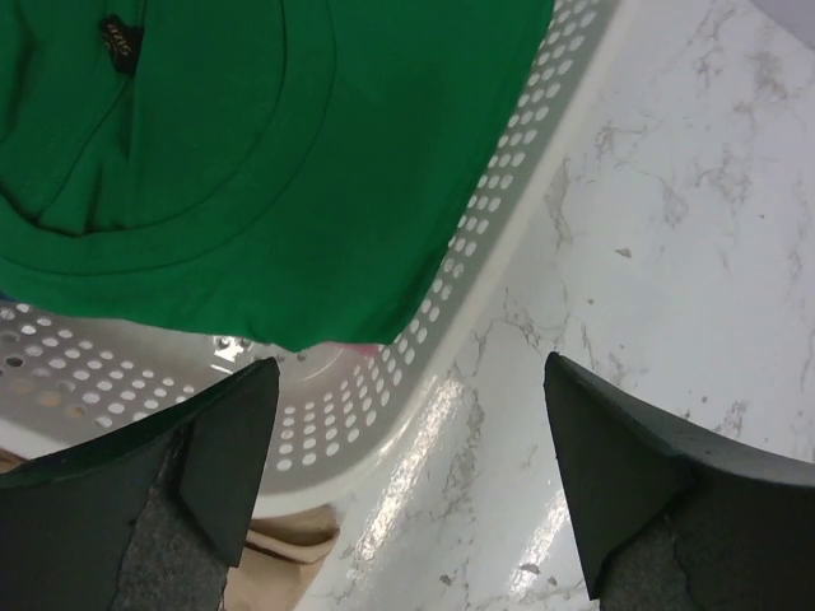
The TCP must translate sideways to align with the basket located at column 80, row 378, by 15.3 centimetres left.
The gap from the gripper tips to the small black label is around 15.5 centimetres.
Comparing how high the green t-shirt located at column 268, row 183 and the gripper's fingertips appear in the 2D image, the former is higher.
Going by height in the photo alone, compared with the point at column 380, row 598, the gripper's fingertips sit higher.
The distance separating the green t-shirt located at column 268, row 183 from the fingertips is 10.1 centimetres.
